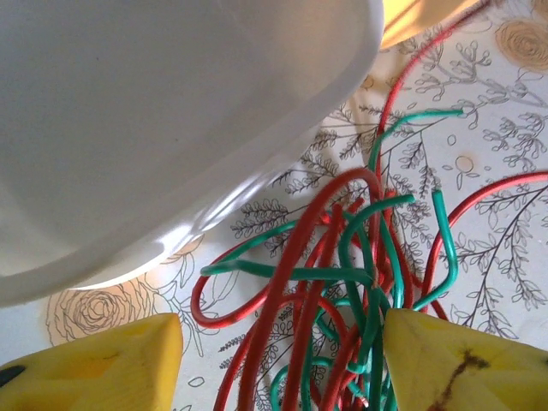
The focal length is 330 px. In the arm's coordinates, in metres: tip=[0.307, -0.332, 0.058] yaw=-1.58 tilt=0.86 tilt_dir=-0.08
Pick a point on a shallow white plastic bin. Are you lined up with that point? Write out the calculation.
Shallow white plastic bin: pixel (149, 113)
Going straight down, the gripper lands at: (275, 333)
Error right in the picture ≈ -0.058 m
Error up in the picture ≈ 0.095 m
Picture right, in the arm's axes = (cos(yaw), sin(yaw)) = (cos(-1.58), sin(-1.58)) = (-0.009, -1.000)
Picture up, in the arm's axes = (-sin(yaw), cos(yaw)) = (1.000, -0.009)
Move = error right · picture right + error up · picture up = -0.058 · (-0.009, -1.000) + 0.095 · (1.000, -0.009) = (0.096, 0.057) m
Goal = tip + move = (0.307, -0.332) + (0.096, 0.057) = (0.403, -0.275) m
Distance to move = √(0.096² + 0.057²) = 0.112 m
Lined up (within 0.02 m)? 0.112 ≥ 0.02, so no
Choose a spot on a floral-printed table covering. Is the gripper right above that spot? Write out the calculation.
Floral-printed table covering: pixel (488, 72)
Going straight down, the gripper lands at: (275, 333)
Error right in the picture ≈ 0.119 m
Error up in the picture ≈ 0.134 m
Picture right, in the arm's axes = (cos(yaw), sin(yaw)) = (cos(-1.58), sin(-1.58)) = (-0.009, -1.000)
Picture up, in the arm's axes = (-sin(yaw), cos(yaw)) = (1.000, -0.009)
Move = error right · picture right + error up · picture up = 0.119 · (-0.009, -1.000) + 0.134 · (1.000, -0.009) = (0.133, -0.120) m
Goal = tip + move = (0.307, -0.332) + (0.133, -0.120) = (0.440, -0.452) m
Distance to move = √(0.133² + (-0.120)²) = 0.179 m
Lined up (within 0.02 m)? 0.179 ≥ 0.02, so no
